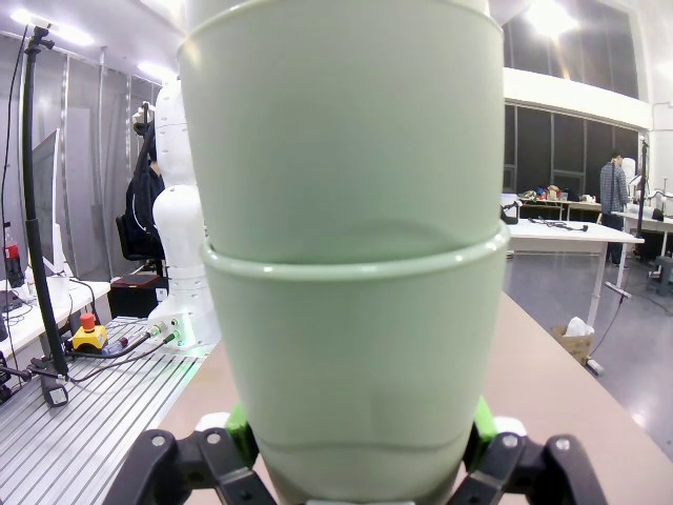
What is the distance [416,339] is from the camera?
0.069 meters

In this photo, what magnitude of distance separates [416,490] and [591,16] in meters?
6.352

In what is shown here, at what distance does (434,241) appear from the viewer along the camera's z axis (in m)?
0.065

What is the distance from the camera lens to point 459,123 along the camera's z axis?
61mm

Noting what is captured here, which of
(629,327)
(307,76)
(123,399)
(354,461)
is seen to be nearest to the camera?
(307,76)

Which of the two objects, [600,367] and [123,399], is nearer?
[123,399]

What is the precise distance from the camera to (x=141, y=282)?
2.308 metres

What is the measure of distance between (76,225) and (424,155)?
4.404m

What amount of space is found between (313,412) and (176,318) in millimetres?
899

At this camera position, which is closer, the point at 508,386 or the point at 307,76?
the point at 307,76

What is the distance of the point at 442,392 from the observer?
77mm

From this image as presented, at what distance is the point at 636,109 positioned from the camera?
449.8cm

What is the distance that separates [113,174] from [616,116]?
7585mm

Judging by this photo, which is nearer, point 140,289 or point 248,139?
point 248,139

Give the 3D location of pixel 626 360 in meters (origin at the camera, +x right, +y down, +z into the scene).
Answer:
(2.095, 0.702, 2.077)

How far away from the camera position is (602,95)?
183.92 inches

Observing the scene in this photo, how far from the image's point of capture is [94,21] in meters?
2.481

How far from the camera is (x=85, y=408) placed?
60.6 cm

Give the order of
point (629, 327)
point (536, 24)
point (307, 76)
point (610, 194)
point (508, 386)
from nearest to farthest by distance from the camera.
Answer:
point (307, 76) < point (508, 386) < point (629, 327) < point (610, 194) < point (536, 24)

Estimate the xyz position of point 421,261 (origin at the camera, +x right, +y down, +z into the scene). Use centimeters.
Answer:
(1.5, 0.0, 6.6)

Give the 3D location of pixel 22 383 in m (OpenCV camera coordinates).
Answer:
(-0.760, 0.290, 0.642)

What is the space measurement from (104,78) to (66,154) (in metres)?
1.120

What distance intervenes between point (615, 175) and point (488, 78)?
5197mm
